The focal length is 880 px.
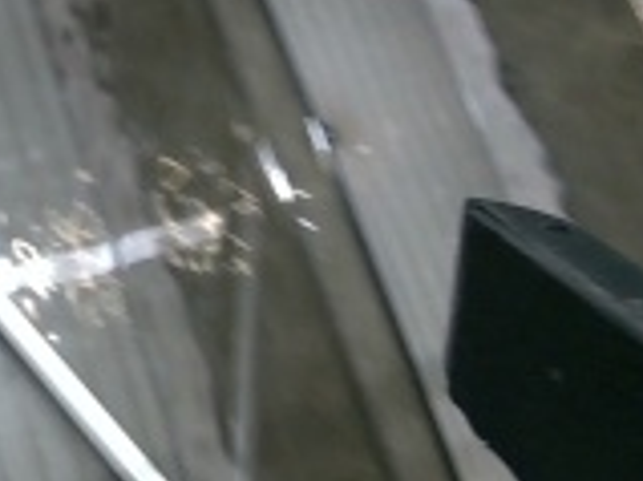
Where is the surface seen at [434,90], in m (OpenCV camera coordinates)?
(0.041, -0.056, 0.345)

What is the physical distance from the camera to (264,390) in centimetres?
20.4

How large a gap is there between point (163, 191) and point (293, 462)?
73mm

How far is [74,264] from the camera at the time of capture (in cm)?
23.1

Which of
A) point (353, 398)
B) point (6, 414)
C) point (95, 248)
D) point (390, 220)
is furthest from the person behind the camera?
point (390, 220)

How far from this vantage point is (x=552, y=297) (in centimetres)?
9.0

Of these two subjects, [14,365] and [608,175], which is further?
[608,175]

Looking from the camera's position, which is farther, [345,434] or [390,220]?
[390,220]

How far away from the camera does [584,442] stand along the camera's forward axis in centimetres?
8.8

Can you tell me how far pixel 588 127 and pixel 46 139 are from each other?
0.186m

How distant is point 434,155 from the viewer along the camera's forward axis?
0.333 m

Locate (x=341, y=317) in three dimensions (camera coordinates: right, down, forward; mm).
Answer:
(3, 16, 190)

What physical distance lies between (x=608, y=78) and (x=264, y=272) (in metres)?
0.168

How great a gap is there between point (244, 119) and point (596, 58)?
0.546ft

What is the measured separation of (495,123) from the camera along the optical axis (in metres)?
0.348

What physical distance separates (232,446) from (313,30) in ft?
0.523

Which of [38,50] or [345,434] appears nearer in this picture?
[345,434]

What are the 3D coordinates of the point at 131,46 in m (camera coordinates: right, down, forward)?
(-0.048, -0.049, 0.217)

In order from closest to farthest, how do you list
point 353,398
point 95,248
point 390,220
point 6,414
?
point 353,398 < point 6,414 < point 95,248 < point 390,220

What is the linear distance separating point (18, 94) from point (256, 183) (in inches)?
3.41

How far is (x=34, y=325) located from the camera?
0.219m

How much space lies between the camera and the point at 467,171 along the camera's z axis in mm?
342

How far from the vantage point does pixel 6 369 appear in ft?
0.689
